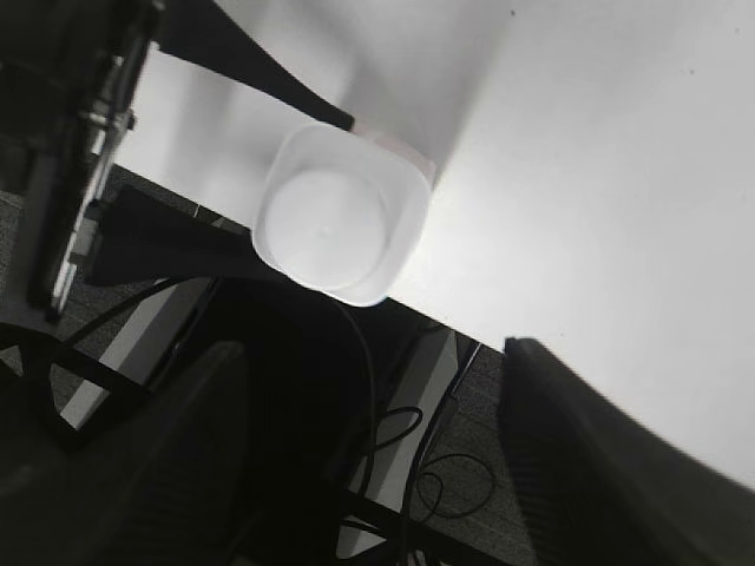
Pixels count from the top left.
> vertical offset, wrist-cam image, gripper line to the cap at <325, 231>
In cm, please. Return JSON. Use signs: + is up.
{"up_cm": 0.6}
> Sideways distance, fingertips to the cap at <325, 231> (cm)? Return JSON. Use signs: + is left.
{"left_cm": 1.4}
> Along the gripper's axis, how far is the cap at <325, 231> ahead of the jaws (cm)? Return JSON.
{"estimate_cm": 7.3}
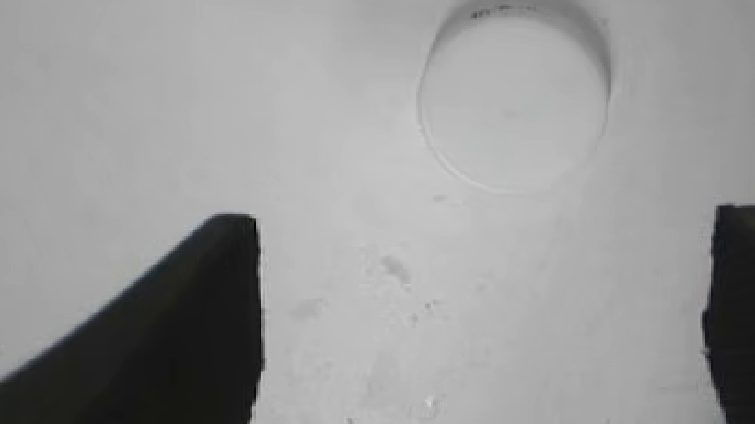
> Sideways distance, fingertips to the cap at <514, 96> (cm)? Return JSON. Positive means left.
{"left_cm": -0.7}
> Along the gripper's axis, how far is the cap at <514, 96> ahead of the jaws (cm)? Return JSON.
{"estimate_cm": 7.8}
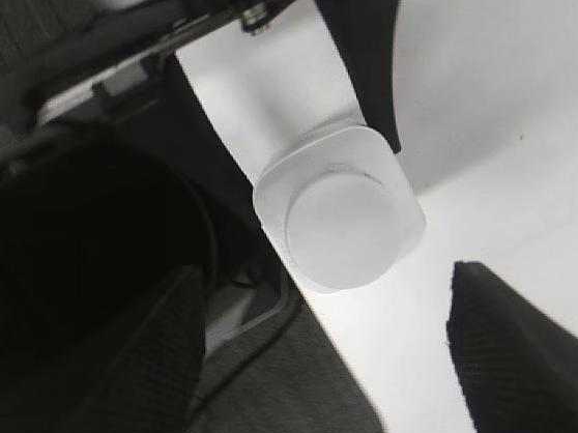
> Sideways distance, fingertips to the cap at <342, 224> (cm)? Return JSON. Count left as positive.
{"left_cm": -0.5}
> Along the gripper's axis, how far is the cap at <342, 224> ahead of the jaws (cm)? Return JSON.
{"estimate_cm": 5.0}
